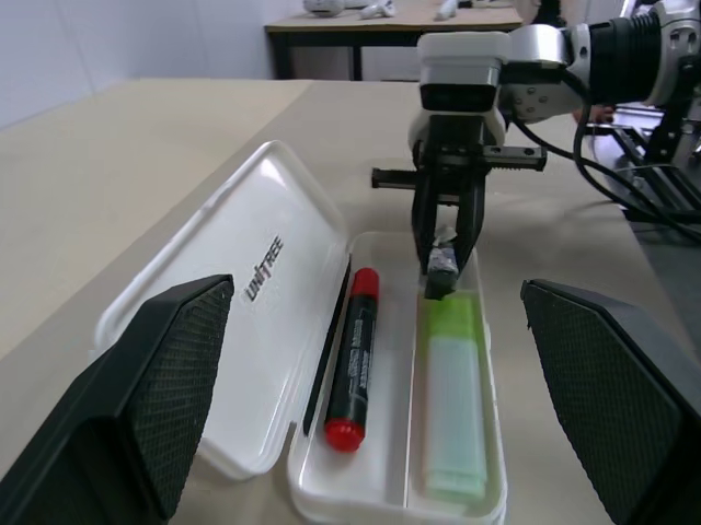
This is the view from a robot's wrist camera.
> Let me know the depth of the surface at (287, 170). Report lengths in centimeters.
27.6
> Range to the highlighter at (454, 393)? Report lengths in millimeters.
196
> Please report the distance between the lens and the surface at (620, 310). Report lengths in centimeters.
7.4
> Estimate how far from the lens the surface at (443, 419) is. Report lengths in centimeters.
18.5
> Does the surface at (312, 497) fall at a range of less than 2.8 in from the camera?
no
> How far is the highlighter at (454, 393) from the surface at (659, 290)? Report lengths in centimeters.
16.4
